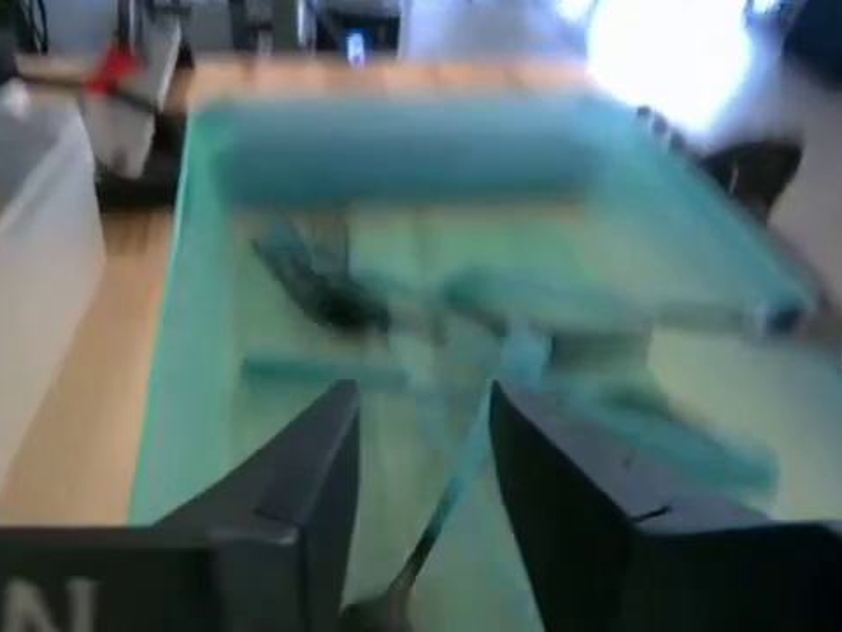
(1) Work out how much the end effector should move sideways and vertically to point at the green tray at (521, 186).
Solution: Right 5.9 centimeters, up 1.2 centimeters.
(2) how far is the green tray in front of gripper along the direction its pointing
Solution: 19.8 centimeters.
